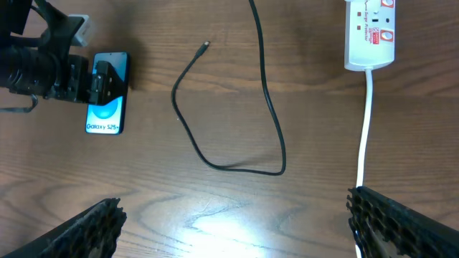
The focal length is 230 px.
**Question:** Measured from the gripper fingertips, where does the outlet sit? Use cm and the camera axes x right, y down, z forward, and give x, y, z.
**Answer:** 21.5, -20.6, 25.2

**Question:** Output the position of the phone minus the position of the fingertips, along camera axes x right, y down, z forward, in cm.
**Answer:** -22.1, -5.7, 32.7

